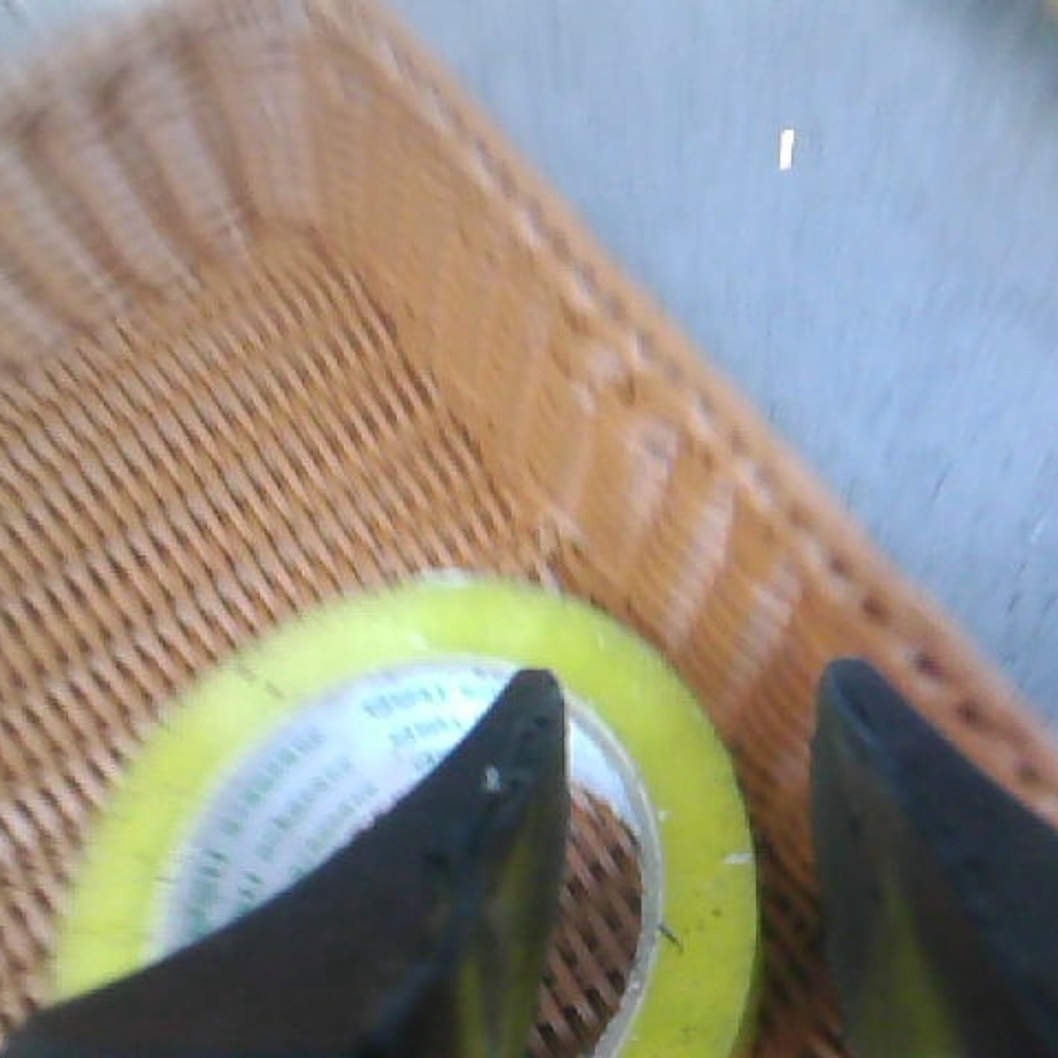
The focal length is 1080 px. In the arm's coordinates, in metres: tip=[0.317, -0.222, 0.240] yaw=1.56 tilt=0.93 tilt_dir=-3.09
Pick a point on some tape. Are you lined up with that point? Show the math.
Tape: pixel (298, 739)
Where the gripper would land if lowered straight down: (692, 914)
Offset right in the picture ~ -0.070 m
Offset up in the picture ~ 0.030 m
Picture right, in the arm's axes = (cos(yaw), sin(yaw)) = (cos(1.56), sin(1.56)) = (0.011, 1.000)
Picture up, in the arm's axes = (-sin(yaw), cos(yaw)) = (-1.000, 0.011)
Move = offset right * picture right + offset up * picture up = -0.070 * (0.011, 1.000) + 0.030 * (-1.000, 0.011) = (-0.031, -0.070) m
New position = tip + move = (0.317, -0.222) + (-0.031, -0.070) = (0.286, -0.292) m
Length of the move = sqrt((-0.031)**2 + (-0.070)**2) = 0.077 m
Lined up (within 0.02 m)? 0.077 >= 0.02, so no
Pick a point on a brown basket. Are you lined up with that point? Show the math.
Brown basket: pixel (305, 353)
Where the gripper would land if lowered straight down: (692, 914)
Offset right in the picture ~ -0.109 m
Offset up in the picture ~ 0.154 m
Picture right, in the arm's axes = (cos(yaw), sin(yaw)) = (cos(1.56), sin(1.56)) = (0.011, 1.000)
Picture up, in the arm's axes = (-sin(yaw), cos(yaw)) = (-1.000, 0.011)
Move = offset right * picture right + offset up * picture up = -0.109 * (0.011, 1.000) + 0.154 * (-1.000, 0.011) = (-0.155, -0.107) m
New position = tip + move = (0.317, -0.222) + (-0.155, -0.107) = (0.162, -0.329) m
Length of the move = sqrt((-0.155)**2 + (-0.107)**2) = 0.188 m
Lined up (within 0.02 m)? 0.188 >= 0.02, so no
